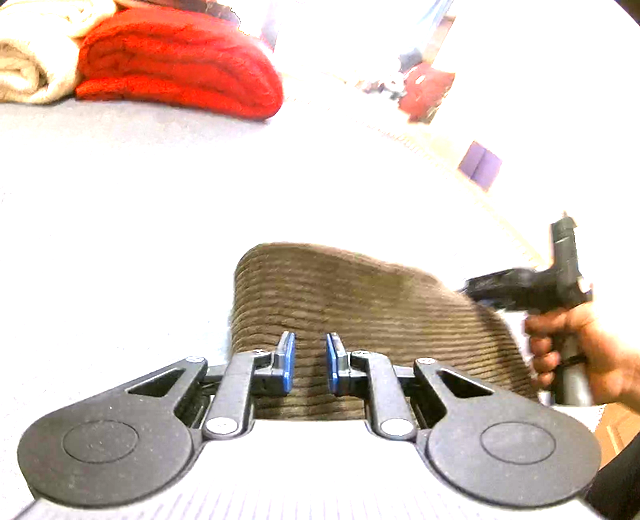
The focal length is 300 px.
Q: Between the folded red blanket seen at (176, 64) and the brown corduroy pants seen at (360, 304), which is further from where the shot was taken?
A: folded red blanket
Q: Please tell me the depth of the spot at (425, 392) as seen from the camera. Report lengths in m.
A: 0.084
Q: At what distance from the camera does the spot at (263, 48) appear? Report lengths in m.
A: 0.628
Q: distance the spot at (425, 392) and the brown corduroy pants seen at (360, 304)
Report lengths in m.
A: 0.130
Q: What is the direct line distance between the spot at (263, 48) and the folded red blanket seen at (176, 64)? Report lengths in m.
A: 0.236
